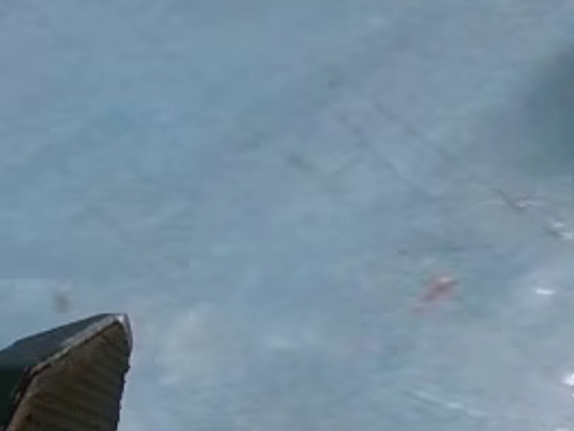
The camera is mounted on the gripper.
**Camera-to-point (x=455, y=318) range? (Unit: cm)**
16 centimeters from the camera.

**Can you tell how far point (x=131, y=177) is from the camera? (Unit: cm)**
About 19 centimeters.

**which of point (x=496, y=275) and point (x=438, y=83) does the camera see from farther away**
Point (x=438, y=83) is more distant.

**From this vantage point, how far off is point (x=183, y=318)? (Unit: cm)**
Looks like 16 centimeters.

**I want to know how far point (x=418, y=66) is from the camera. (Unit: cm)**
Around 21 centimeters.

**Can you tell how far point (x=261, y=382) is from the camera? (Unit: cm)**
Looks like 15 centimeters.

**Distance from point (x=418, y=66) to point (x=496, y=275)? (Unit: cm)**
I'd say 6 centimeters.

